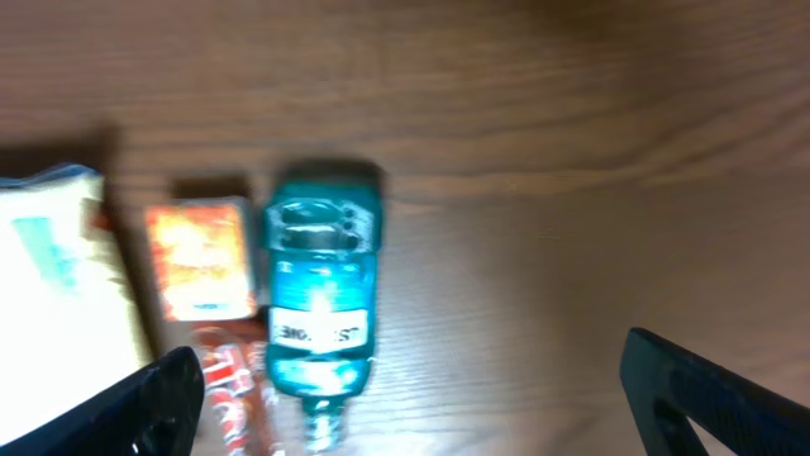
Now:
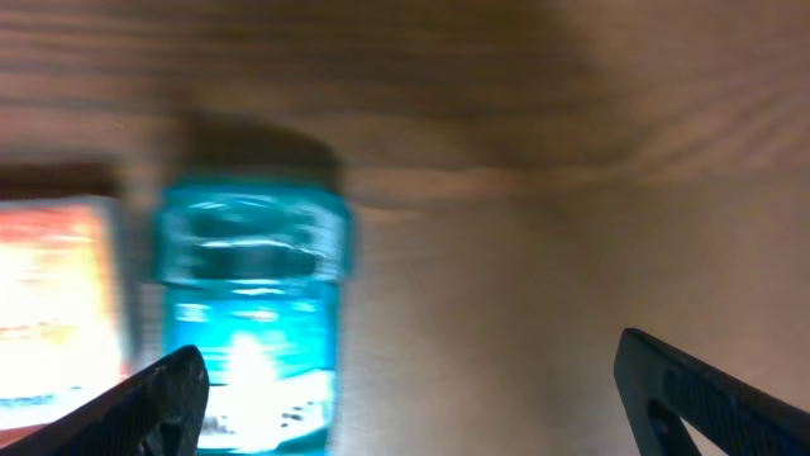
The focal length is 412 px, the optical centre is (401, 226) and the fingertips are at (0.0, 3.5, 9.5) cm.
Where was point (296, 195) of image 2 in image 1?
[345, 199]
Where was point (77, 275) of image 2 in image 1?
[227, 242]
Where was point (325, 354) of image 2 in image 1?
[361, 298]
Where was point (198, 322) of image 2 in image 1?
[290, 273]
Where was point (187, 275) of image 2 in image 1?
[283, 245]
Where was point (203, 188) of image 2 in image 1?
[290, 194]
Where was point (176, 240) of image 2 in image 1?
[276, 224]
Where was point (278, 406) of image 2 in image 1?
[333, 328]
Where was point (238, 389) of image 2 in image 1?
[311, 314]
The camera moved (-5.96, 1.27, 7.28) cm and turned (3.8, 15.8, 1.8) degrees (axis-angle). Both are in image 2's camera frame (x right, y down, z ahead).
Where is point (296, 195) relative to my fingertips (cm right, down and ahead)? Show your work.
Same point in image 1: (345, 199)
Lens distortion: small
Corrected for the turn = (345, 199) rotated by (-3.8, -15.8, -1.8) degrees = (221, 229)
Shift in x = 221 − 296 = -75 px
Pixels from centre = 221 − 401 = -180 px
Depth = (focal length × move right − pixels from centre × move ahead) / shift = (412 × (-5.96) − (-180) × 7.28) / (-75) = (-2455.52 − (-1310.4)) / (-75) = -1145.12 / (-75) = 15.3 cm
Right of the camera = (x − centre x) × depth / focal length = (296 − 401) × 15.3 / 412 = -3.9 cm
Down from the camera = (y − centre y) × depth / focal length = (195 − 226) × 15.3 / 412 = -1.2 cm
Offset = (right, down, depth) − fingertips = (-3.9, -1.2, 15.3) − (0.0, 3.5, 9.5) = (-3.9, -4.7, 5.8) cm
Between the fingers? no
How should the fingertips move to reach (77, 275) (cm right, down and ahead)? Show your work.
Same point in image 1: (227, 242)
Lens distortion: small
Corrected for the turn = (227, 242) rotated by (-3.8, -15.8, -1.8) degrees = (71, 284)
Shift in y = 284 − 275 = 9 px, too small to triangulate
Depth by eye ≈ 13.2 cm
Right of the camera = (x − centre x) × depth / focal length = (77 − 401) × 13.2 / 412 = -10.4 cm
Down from the camera = (y − centre y) × depth / focal length = (275 − 226) × 13.2 / 412 = 1.6 cm
Offset = (right, down, depth) − fingertips = (-10.4, 1.6, 13.2) − (0.0, 3.5, 9.5) = (-10.4, -1.9, 3.7) cm
Between the fingers? no
